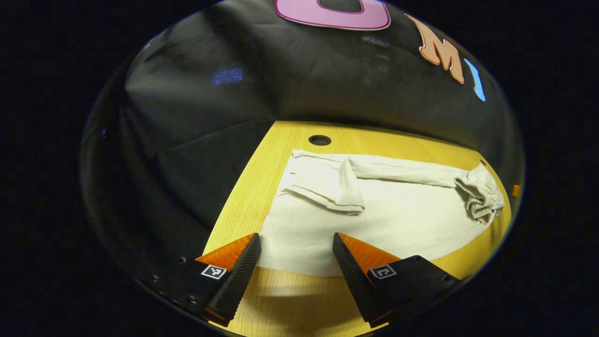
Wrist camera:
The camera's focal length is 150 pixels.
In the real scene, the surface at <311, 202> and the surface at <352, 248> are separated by 9.4 centimeters, point to point.
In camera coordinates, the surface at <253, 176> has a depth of 23.5 centimeters.
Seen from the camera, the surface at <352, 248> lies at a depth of 10.9 centimeters.
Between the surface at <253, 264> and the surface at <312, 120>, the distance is 40.6 centimeters.
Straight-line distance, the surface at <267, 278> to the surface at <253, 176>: 17.2 centimeters.
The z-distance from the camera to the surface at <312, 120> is 40.7 centimeters.
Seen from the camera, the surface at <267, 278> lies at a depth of 11.5 centimeters.
